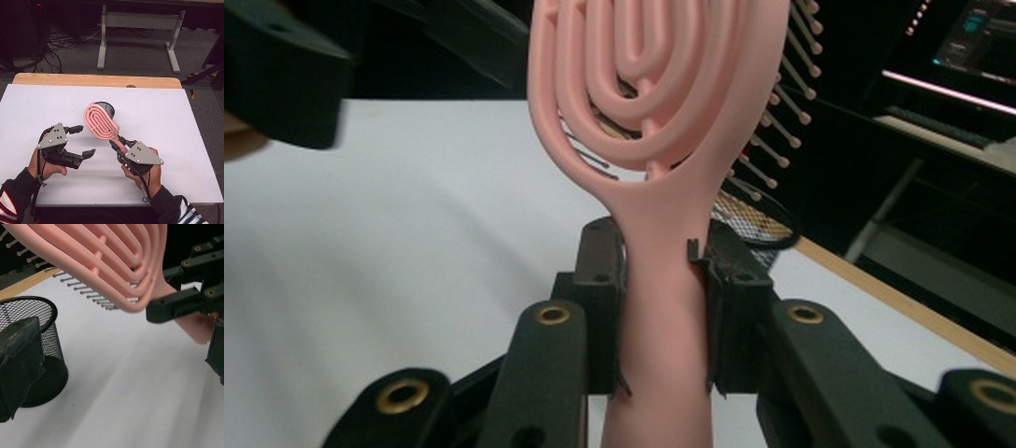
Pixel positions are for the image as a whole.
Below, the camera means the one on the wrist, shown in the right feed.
Q: How far is it from the spot at (891,252) over to the handle at (663,316)?
A: 179.8 cm
Q: Give me the depth of the handle at (663,316).
A: 7.8 cm
Q: From the spot at (375,322), how far is the spot at (981,133)?
A: 168.4 cm
